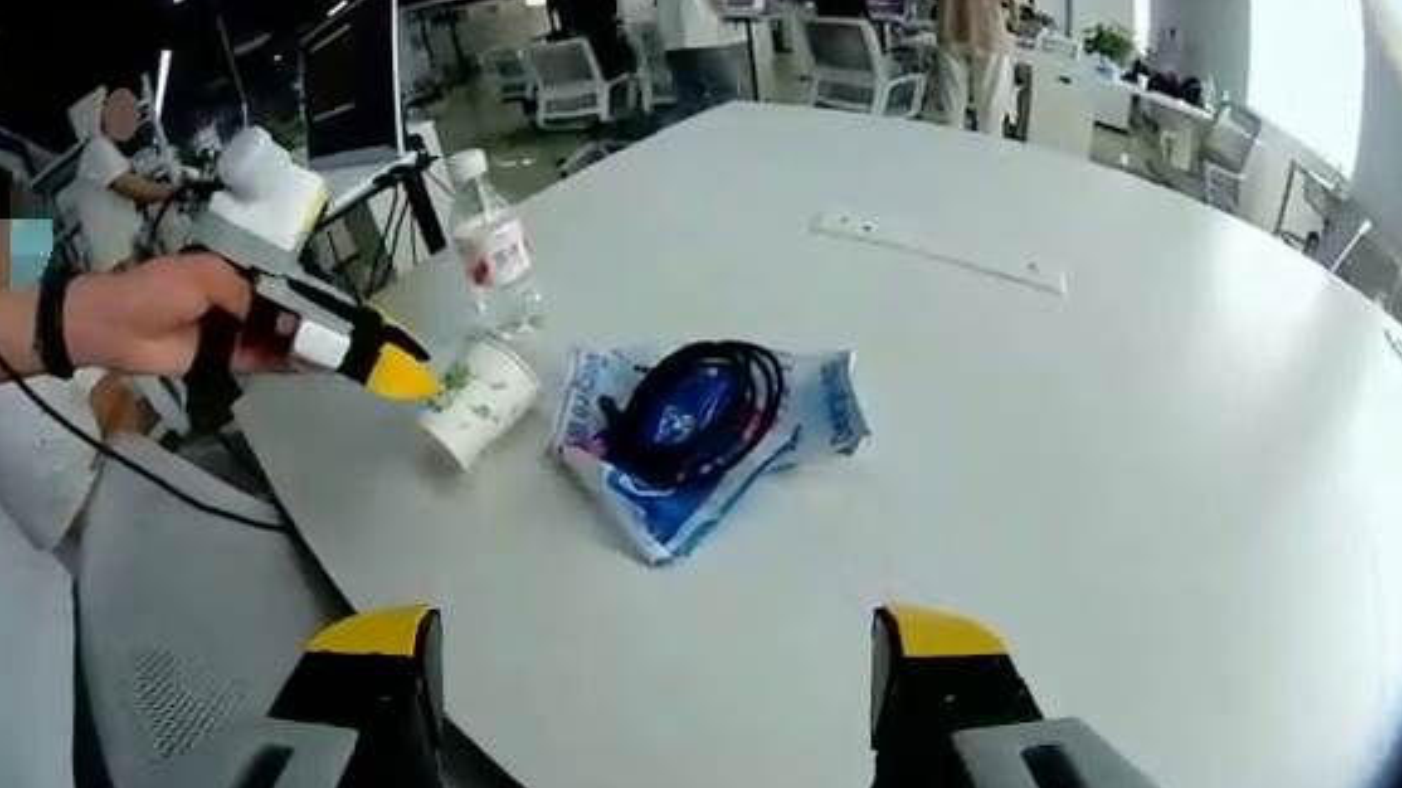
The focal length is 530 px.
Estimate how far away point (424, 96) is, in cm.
471.9
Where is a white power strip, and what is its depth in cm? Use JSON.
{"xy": [1033, 273], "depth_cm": 44.0}
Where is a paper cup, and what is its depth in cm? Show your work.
Position in the image: (492, 386)
Opposite edges: (448, 372), (505, 429)
Span in the image = sqrt((505 - 448)^2 + (429 - 372)^2) = 81 px
Real span: about 5.6 cm
Depth = focal length * real span / span in the image = 530 * 5.6 / 81 = 36.6 cm
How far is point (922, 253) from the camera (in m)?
0.495
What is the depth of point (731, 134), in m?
0.912
